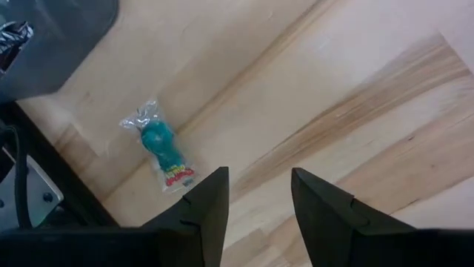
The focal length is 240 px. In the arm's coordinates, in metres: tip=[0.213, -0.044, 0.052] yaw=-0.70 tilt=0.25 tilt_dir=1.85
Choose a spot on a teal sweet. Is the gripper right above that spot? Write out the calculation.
Teal sweet: pixel (161, 144)
Spot straight below the gripper: (272, 144)
Error right in the picture: about -0.086 m
Error up in the picture: about -0.004 m
Picture right, in the arm's axes = (cos(yaw), sin(yaw)) = (cos(-0.70), sin(-0.70)) = (0.765, -0.644)
Picture up, in the arm's axes = (-sin(yaw), cos(yaw)) = (0.644, 0.765)
Move = error right * picture right + error up * picture up = -0.086 * (0.765, -0.644) + (-0.004) * (0.644, 0.765) = (-0.068, 0.052) m
New position = tip + move = (0.213, -0.044) + (-0.068, 0.052) = (0.145, 0.008) m
Distance to move = sqrt((-0.068)^2 + 0.052^2) = 0.086 m
Lined up (within 0.02 m)? 0.086 >= 0.02, so no
